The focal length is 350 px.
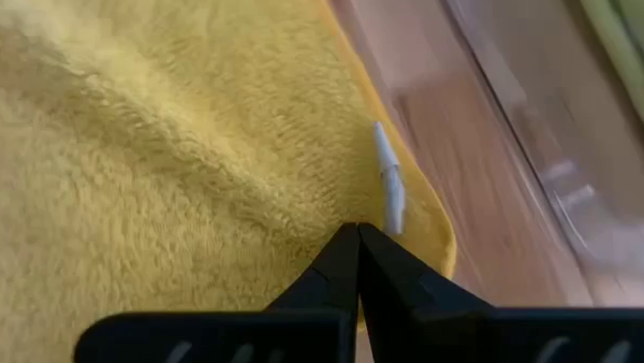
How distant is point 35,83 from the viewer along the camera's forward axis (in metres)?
0.097

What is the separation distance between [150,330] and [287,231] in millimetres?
71

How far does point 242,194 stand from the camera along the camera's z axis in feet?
0.339

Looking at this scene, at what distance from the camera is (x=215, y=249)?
0.103 m

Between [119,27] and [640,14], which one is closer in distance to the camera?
[119,27]

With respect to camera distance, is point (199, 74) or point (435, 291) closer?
point (435, 291)

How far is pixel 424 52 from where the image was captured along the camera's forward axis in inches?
4.87

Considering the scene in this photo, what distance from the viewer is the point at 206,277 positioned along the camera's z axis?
0.335 feet

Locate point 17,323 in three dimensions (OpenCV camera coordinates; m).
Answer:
(-0.081, 0.038, 0.092)

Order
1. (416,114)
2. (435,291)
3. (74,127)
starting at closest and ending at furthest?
1. (435,291)
2. (74,127)
3. (416,114)

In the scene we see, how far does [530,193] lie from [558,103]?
0.126 feet

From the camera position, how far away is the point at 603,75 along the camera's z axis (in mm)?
138

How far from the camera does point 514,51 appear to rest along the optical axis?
0.431 ft

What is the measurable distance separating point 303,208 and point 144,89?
0.192 ft

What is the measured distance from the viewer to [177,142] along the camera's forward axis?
10.0 centimetres

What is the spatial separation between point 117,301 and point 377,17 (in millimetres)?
122

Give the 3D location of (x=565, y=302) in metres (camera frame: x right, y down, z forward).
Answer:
(0.087, 0.043, 0.123)

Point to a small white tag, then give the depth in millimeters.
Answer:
(389, 183), 110 millimeters
